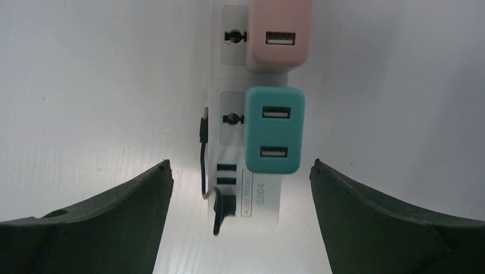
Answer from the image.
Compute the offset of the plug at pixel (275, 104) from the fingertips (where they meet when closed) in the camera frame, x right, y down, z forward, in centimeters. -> (1.5, -3.1, -4.2)
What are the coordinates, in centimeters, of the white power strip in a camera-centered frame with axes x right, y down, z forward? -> (0.8, 3.4, 16.3)
